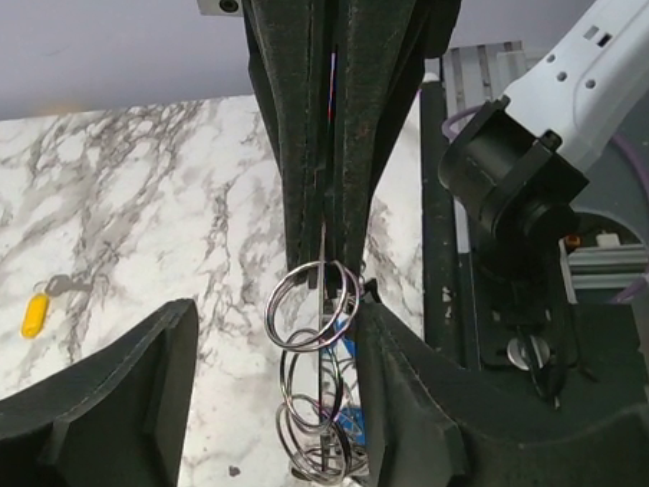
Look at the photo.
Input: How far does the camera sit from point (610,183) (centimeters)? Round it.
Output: 52cm
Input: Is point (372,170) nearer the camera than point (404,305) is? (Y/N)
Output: Y
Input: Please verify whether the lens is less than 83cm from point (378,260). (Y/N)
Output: Y
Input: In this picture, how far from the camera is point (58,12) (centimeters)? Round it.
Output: 66cm
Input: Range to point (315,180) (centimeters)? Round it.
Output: 13cm
